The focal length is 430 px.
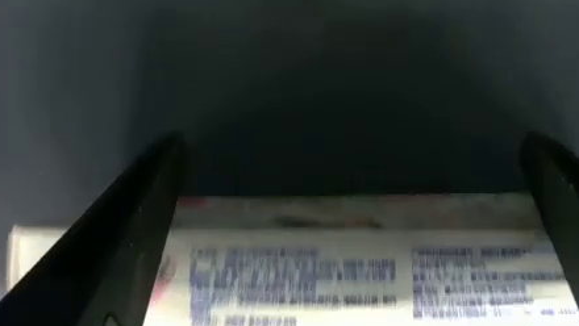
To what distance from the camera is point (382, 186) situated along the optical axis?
0.559 ft

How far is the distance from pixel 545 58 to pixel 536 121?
0.026 m

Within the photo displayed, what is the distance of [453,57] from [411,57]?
17 mm

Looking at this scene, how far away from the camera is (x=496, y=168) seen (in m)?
0.167

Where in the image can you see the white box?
[363, 291]

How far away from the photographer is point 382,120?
0.563ft

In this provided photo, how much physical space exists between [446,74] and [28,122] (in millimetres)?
175

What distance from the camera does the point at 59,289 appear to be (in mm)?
77

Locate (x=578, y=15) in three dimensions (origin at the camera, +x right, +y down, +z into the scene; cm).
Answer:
(11.7, -6.0, 16.3)

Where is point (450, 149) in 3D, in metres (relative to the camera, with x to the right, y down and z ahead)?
(0.066, -0.005, 0.169)

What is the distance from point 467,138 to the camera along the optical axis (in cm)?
16.8

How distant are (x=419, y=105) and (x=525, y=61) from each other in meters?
0.047

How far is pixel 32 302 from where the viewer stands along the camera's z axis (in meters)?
0.075

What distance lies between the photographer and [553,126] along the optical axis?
164 millimetres

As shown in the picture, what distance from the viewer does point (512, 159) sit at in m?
0.166
